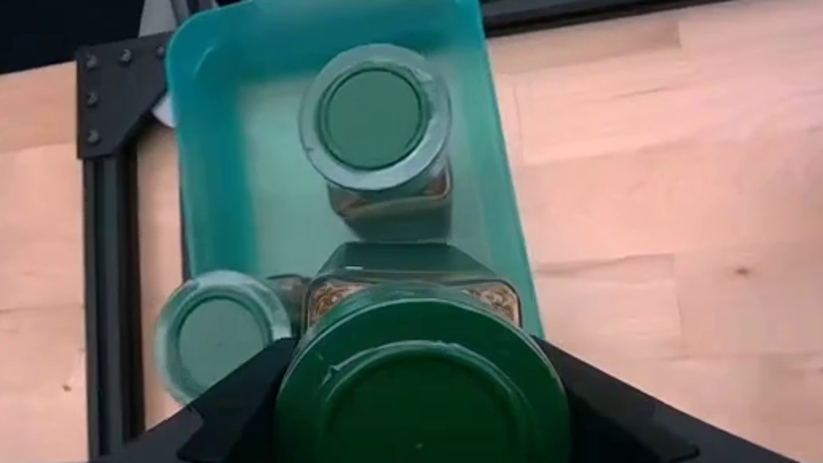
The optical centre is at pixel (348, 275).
In the camera's frame, with x right, y up, z forward, what is the (x, y, z) position of the green-lidded jar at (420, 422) in centimetres?
[1.0, -2.2, 7.5]

Give the vector from the gripper fingertips to the green lid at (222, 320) in centimetres, in the camera frame with x right, y up, z forward.
[-4.7, 0.6, 4.1]

